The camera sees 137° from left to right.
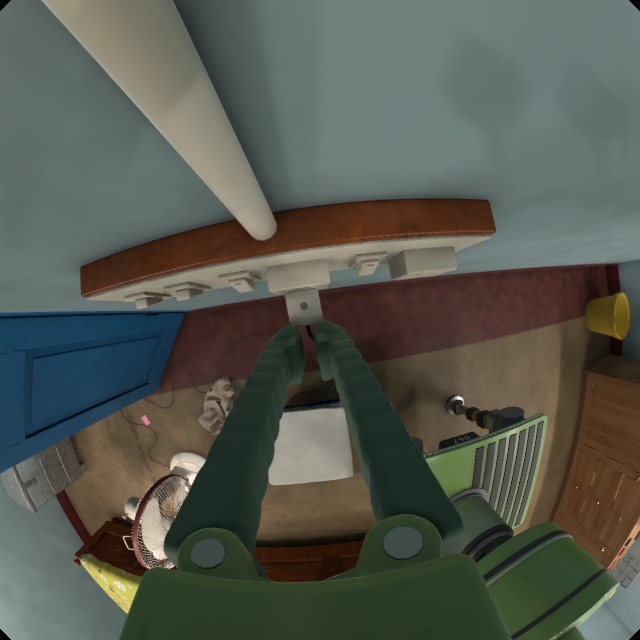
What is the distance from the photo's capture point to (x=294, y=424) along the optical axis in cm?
78.5

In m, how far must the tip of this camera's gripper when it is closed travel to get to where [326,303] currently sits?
0.870

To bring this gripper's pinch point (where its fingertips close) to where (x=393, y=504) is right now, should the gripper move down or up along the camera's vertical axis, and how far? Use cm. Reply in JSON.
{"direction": "down", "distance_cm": 2.6}

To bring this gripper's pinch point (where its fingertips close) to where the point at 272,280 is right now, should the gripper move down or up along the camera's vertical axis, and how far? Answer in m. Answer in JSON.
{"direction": "up", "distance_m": 0.056}

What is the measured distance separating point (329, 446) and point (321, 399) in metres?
0.256

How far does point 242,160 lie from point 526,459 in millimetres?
1007

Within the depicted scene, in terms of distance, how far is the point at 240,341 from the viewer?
1099 millimetres

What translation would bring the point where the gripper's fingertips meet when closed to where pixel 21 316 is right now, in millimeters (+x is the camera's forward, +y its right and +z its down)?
(56, -578, -31)

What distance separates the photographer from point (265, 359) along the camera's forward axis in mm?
180

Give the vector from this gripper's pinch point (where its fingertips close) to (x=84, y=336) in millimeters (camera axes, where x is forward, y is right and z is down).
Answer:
(272, -601, 19)

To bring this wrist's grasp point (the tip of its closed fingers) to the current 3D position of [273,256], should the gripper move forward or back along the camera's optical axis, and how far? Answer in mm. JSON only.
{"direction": "back", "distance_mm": 51}

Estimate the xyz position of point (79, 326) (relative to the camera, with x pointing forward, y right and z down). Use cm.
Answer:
(47.5, -59.6, 1.6)

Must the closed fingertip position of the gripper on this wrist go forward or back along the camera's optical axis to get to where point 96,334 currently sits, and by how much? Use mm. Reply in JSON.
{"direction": "forward", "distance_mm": 320}

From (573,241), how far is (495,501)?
2.630ft

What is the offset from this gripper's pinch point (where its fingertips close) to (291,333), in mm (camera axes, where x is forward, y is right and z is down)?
(-15, -14, -13)

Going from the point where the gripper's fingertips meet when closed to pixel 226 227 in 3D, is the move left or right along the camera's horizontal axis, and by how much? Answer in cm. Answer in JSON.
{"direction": "left", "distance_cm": 5.7}

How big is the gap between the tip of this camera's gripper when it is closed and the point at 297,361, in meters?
0.036

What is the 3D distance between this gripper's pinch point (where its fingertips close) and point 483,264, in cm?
71.8

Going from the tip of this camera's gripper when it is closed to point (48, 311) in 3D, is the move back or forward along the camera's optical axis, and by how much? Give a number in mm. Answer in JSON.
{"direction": "forward", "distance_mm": 84}

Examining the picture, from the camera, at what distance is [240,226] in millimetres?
176
